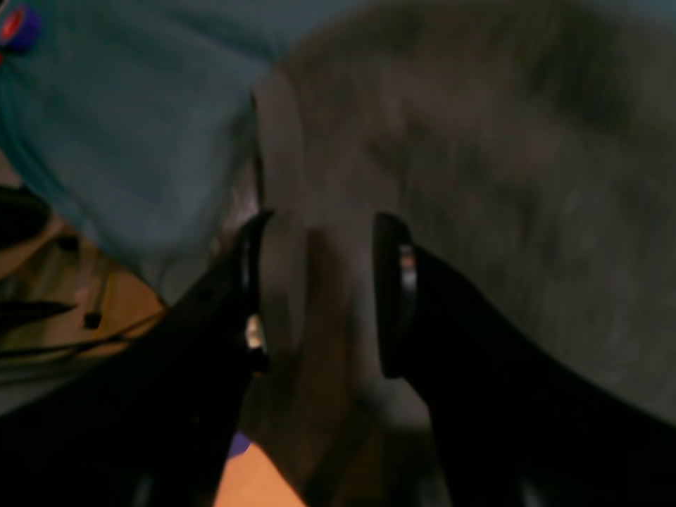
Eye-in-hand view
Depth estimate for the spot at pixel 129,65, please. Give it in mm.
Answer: 291
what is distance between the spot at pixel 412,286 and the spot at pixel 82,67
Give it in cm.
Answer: 36.5
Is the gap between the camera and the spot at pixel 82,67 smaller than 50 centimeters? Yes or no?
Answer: Yes
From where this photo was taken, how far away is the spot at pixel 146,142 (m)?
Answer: 0.268
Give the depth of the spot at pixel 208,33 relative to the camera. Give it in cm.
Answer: 25.7
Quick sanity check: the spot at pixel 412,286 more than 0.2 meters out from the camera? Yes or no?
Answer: No
